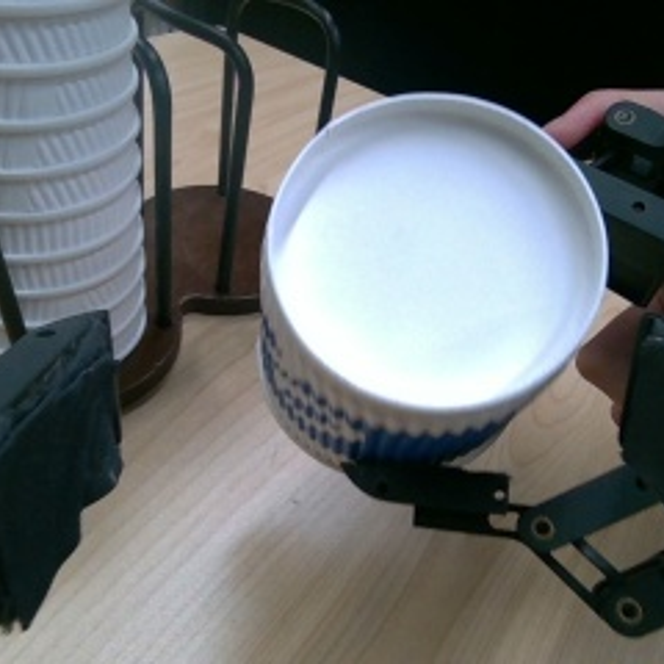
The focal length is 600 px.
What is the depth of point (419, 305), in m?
0.107
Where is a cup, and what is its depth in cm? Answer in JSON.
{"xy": [432, 253], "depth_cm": 10.8}
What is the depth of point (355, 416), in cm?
11.5
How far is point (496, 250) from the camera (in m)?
0.108
